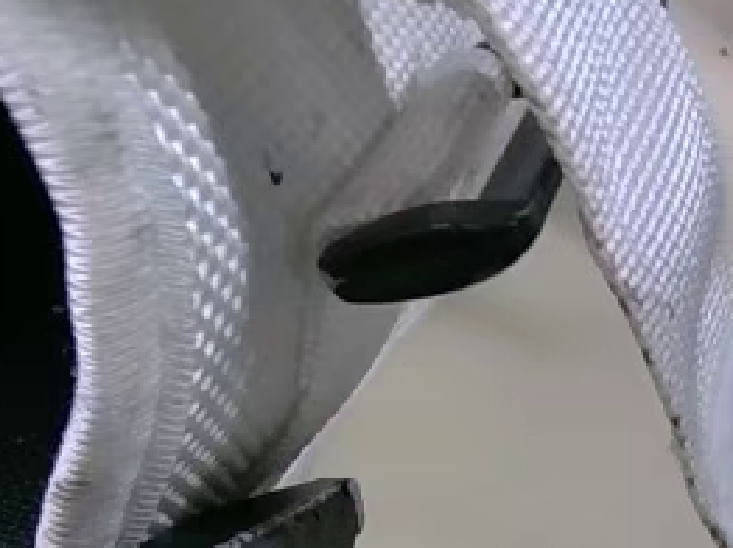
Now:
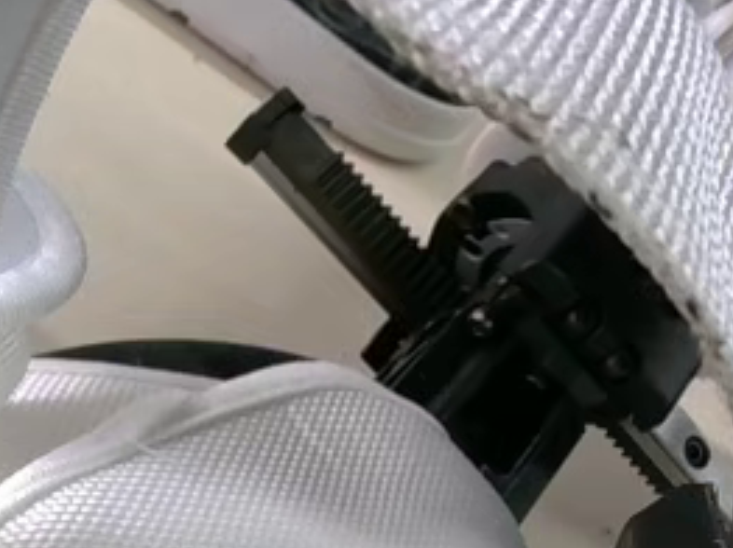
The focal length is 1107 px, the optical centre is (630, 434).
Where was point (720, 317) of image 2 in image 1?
moved
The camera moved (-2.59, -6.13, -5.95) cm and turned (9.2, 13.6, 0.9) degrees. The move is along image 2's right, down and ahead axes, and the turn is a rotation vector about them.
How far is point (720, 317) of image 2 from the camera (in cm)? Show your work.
Match in image 1: it moved, so can't triangulate
Depth by eye ≈ 6.9 cm
